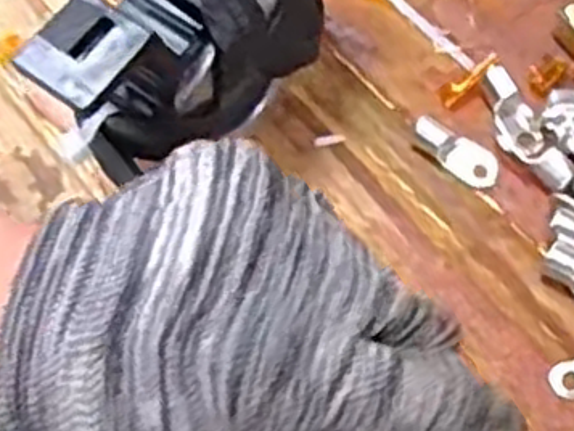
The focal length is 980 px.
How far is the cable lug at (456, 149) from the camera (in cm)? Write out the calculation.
Opposite edges: (413, 131), (499, 176)
Actual size: about 3.3 cm
Size in the image = sqrt((499 - 413)^2 + (176 - 131)^2) = 97 px
Depth = focal length * actual size / size in the image = 980 * 3.3 / 97 = 33.3 cm
